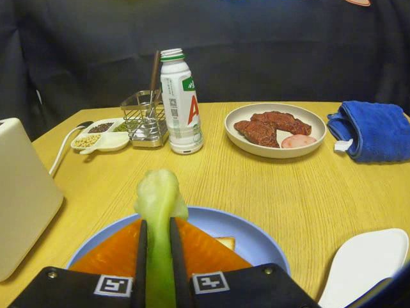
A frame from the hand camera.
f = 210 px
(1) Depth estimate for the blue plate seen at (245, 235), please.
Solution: 19.8 centimeters or so.
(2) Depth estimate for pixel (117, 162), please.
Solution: 37.5 centimeters or so.
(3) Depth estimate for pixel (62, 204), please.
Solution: 27.5 centimeters or so.
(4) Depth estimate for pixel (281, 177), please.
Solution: 30.1 centimeters or so.
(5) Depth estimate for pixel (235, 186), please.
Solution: 29.8 centimeters or so.
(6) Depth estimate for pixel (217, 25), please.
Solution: 51.4 centimeters or so.
